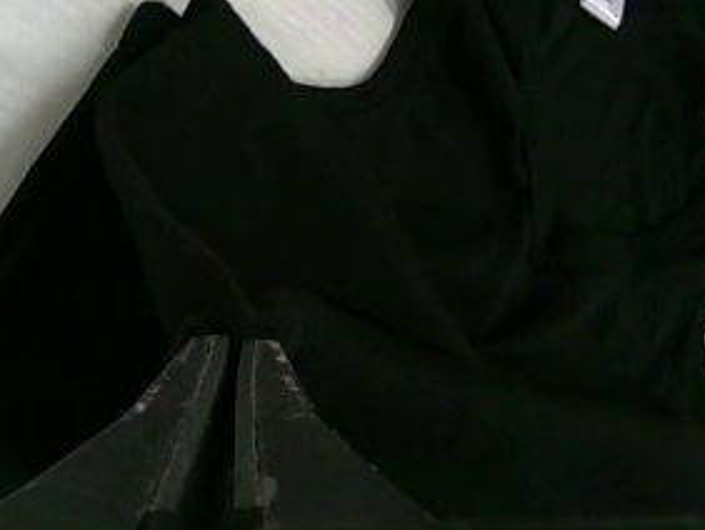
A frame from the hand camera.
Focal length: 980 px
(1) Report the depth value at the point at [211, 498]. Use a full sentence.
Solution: From the lens, the point at [211, 498] is about 3.3 in away.
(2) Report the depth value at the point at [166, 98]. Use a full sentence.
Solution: From the lens, the point at [166, 98] is about 10.1 in away.
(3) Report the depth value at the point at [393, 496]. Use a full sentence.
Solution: From the lens, the point at [393, 496] is about 3.4 in away.
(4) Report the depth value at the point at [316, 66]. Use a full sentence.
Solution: From the lens, the point at [316, 66] is about 11.8 in away.
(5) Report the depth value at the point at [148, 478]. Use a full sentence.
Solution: From the lens, the point at [148, 478] is about 3.5 in away.
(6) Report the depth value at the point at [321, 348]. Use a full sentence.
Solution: From the lens, the point at [321, 348] is about 11.3 in away.
